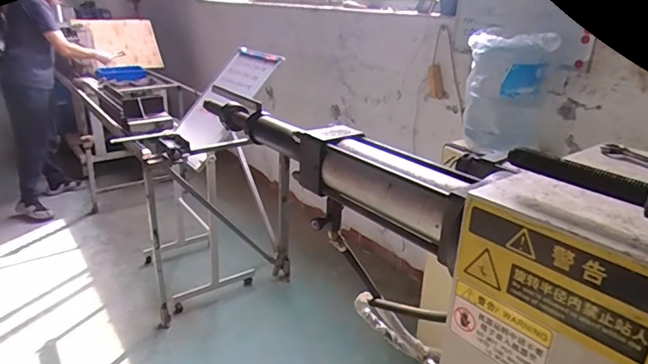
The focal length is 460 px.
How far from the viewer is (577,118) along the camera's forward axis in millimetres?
1712

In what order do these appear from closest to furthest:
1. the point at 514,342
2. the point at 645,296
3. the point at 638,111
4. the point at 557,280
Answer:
1. the point at 645,296
2. the point at 557,280
3. the point at 514,342
4. the point at 638,111

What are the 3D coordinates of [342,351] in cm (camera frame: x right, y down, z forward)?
(8.3, 74.4, 202.6)

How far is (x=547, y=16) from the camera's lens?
5.919ft

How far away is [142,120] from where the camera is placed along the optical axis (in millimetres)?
2184

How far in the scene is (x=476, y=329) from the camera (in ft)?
1.74

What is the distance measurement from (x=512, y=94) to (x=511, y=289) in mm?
1278

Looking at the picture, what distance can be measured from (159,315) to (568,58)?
210.3 cm

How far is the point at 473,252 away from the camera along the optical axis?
509mm

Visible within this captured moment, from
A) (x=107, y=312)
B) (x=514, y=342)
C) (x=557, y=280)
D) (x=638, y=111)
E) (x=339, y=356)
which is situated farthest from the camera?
(x=107, y=312)

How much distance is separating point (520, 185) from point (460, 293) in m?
0.14

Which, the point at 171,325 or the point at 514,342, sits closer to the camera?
the point at 514,342

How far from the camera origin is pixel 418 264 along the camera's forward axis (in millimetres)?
2578

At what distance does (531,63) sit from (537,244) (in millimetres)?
1305

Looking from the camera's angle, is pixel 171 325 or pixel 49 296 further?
pixel 49 296

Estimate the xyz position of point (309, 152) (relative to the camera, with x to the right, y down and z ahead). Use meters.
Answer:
(-0.025, -0.051, 0.810)

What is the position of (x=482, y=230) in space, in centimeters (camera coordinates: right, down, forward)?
(17.1, 5.2, 49.8)

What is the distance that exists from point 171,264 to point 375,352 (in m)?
1.34

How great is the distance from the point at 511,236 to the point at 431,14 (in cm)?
193.1

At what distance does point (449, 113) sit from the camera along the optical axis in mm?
2217

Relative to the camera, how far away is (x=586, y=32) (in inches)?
65.18

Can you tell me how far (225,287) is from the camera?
2448 mm

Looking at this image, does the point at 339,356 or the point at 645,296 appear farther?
the point at 339,356
